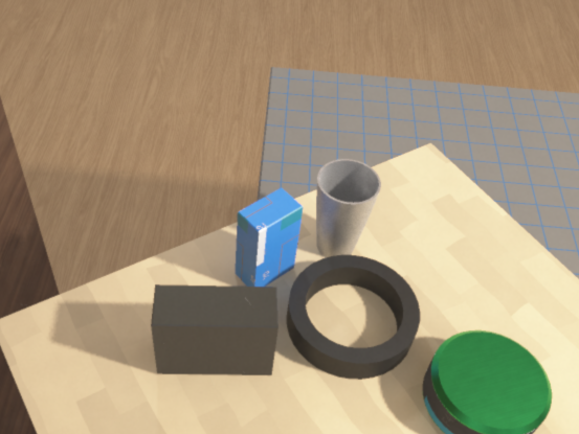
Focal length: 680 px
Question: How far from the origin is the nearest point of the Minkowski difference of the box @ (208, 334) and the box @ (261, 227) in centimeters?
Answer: 4.1

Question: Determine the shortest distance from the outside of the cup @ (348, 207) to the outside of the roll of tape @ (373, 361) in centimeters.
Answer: 1.0

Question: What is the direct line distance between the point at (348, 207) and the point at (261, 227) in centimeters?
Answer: 7.2

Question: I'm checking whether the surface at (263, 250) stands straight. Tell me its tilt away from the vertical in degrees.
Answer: 0

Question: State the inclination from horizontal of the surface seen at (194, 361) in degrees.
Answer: 90

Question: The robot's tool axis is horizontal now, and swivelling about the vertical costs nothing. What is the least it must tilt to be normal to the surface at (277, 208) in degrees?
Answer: 90

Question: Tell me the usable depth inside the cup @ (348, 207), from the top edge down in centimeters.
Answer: 7.5

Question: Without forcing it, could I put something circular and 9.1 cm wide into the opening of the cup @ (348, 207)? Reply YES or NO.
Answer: NO.

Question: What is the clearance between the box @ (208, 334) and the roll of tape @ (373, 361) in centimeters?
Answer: 1.5

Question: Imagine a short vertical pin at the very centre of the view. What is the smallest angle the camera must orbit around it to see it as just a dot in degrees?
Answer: 43

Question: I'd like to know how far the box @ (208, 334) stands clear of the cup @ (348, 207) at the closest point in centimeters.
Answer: 8.8

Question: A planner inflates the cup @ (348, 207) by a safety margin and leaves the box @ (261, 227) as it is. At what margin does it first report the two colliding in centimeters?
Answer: 2.1

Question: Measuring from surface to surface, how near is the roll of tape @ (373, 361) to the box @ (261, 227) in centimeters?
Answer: 1.8

